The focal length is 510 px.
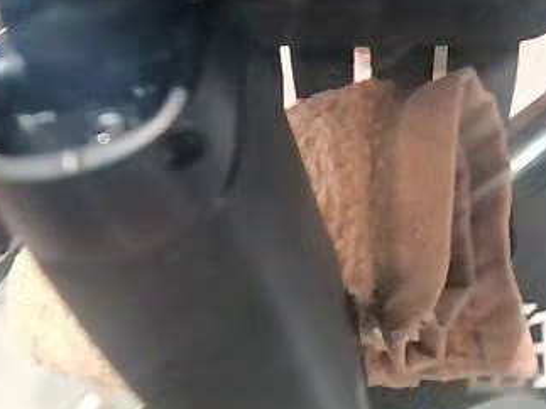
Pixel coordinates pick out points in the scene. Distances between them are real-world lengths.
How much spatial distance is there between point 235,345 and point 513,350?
58 millimetres

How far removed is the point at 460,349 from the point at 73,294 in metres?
0.068

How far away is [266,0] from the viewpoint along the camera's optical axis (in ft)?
0.185

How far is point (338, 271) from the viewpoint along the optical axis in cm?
7.6

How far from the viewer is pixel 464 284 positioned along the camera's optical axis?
0.089 metres

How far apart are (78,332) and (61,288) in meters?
0.065

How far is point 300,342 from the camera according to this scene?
2.65 inches

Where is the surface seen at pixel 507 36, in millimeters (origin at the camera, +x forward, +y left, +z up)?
(63, -31, 22)

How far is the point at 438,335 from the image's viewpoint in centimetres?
8.9

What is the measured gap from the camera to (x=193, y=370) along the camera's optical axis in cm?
6.8

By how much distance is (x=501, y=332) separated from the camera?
0.303 feet

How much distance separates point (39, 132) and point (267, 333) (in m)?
0.034

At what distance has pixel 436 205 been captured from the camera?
0.080 metres

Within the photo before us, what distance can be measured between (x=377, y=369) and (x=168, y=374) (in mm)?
38

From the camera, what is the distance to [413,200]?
0.269 ft

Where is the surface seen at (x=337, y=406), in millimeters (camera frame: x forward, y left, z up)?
(77, -10, -31)

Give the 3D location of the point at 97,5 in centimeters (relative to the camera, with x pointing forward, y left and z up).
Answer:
(5.1, 1.6, 1.9)
